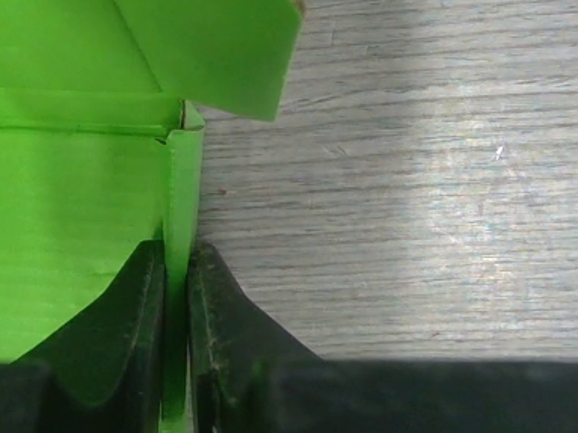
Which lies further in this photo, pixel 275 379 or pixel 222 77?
pixel 222 77

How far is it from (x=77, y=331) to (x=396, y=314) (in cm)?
8.5

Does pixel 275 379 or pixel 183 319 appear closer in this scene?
pixel 275 379

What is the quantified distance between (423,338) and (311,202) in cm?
4.1

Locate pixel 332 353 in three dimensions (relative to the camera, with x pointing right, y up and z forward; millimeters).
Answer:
(9, -32, 157)

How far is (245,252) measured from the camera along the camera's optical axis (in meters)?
0.151

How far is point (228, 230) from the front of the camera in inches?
5.92

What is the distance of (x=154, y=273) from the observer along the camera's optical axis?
11.8cm

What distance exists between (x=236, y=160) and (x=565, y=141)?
71 millimetres

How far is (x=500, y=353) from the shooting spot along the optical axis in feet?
0.520

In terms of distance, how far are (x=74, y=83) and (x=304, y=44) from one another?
5.1 cm

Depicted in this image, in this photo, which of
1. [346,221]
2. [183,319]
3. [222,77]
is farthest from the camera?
[346,221]

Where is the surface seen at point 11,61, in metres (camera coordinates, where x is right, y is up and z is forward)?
(-0.050, 0.028, 0.111)

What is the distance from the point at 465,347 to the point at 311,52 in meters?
0.076

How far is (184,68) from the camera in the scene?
11.9 centimetres

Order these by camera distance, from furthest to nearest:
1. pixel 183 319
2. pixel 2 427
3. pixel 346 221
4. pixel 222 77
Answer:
pixel 346 221
pixel 222 77
pixel 183 319
pixel 2 427

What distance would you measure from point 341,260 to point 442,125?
0.121 ft

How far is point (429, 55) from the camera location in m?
0.145

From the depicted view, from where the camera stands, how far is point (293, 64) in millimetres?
144

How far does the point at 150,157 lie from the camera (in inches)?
5.66

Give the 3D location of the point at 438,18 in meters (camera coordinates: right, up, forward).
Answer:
(0.031, 0.042, 0.144)

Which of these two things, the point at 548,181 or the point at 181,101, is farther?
the point at 548,181

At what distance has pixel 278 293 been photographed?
15.4cm
